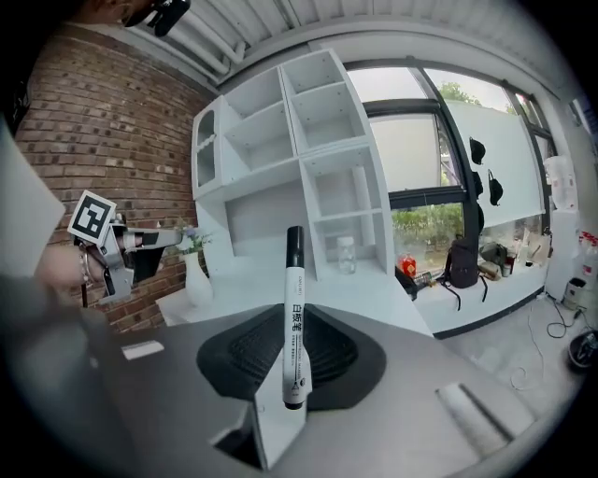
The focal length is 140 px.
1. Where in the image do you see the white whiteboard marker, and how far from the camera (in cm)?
(294,281), 10.8 centimetres
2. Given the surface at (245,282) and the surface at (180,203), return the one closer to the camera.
surface at (245,282)
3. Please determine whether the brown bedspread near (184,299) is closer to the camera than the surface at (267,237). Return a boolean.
brown bedspread not visible
